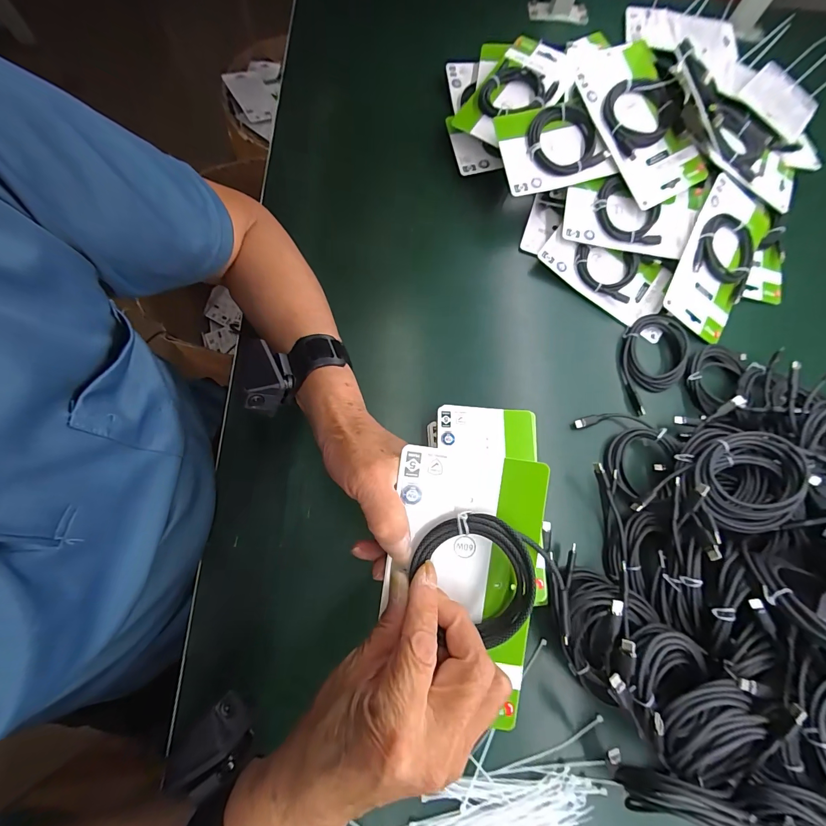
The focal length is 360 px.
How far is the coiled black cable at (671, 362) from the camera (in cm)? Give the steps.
Edge pixels: (643, 316), (643, 415)
Actual span: about 11.3 cm
Span in pixels = 415 - 316 = 99 px
Depth = focal length * actual span / span in pixels = 360 * 11.3 / 99 = 41.1 cm
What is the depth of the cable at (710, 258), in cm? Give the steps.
Edge pixels: (746, 193), (688, 328)
Actual span: about 17.7 cm
Span in pixels = sqrt((746 - 688)^2 + (328 - 193)^2) = 147 px
Depth = focal length * actual span / span in pixels = 360 * 17.7 / 147 = 43.3 cm
